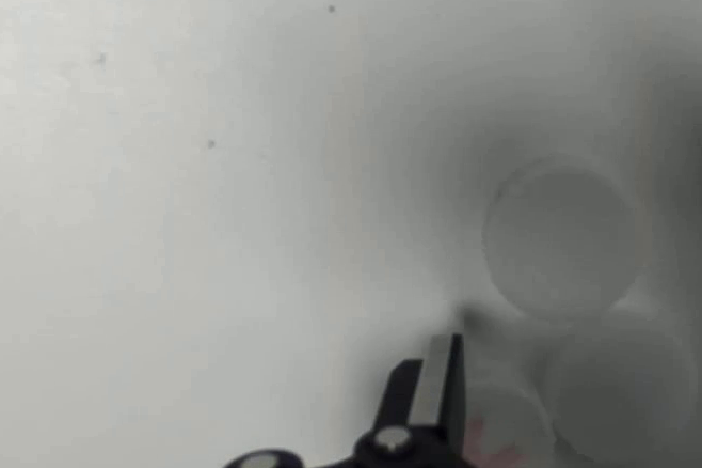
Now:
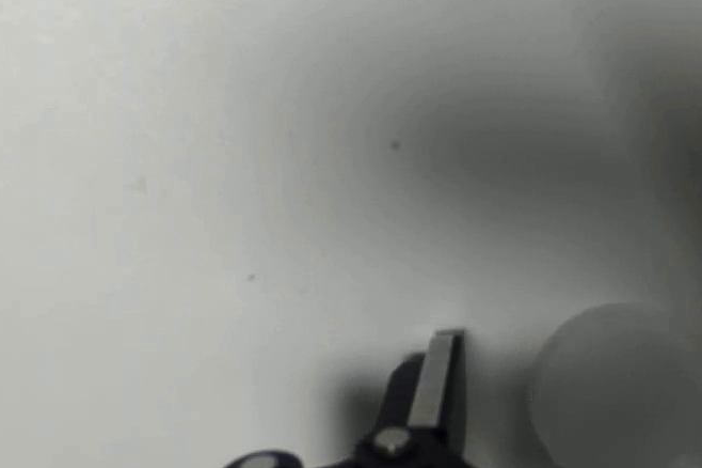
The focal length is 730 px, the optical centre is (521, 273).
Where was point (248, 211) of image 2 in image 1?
[209, 81]
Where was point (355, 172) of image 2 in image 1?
[304, 40]
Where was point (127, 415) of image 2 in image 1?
[118, 281]
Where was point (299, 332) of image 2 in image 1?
[267, 195]
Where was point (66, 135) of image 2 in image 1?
[38, 17]
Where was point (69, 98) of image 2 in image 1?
out of view
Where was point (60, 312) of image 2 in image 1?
[48, 185]
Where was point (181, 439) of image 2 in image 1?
[170, 303]
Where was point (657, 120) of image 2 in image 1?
out of view
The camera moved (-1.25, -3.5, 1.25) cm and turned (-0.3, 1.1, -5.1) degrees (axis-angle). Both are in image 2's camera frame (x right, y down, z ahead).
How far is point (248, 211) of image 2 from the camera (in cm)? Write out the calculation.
Match in image 1: (209, 81)
Lens distortion: small
Without the rotation = (209, 81) rotated by (0.3, -1.1, 5.1) degrees = (211, 47)
Shift in y = 47 - 211 = -164 px
Pixels from centre = 47 - 273 = -226 px
Depth = (focal length · move down - pixels from centre · move ahead) / shift = (730 · (-3.5) - (-226) · 1.25) / (-164) = (-2555 - (-282.5)) / (-164) = -2272.5 / (-164) = 13.9 cm
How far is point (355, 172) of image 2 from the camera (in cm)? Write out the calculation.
Match in image 1: (304, 40)
Lens distortion: small
Without the rotation = (304, 40) rotated by (0.3, -1.1, 5.1) degrees = (310, 15)
Shift in y = 15 - 172 = -157 px
Pixels from centre = 15 - 273 = -258 px
Depth = (focal length · move down - pixels from centre · move ahead) / shift = (730 · (-3.5) - (-258) · 1.25) / (-157) = (-2555 - (-322.5)) / (-157) = -2232.5 / (-157) = 14.2 cm
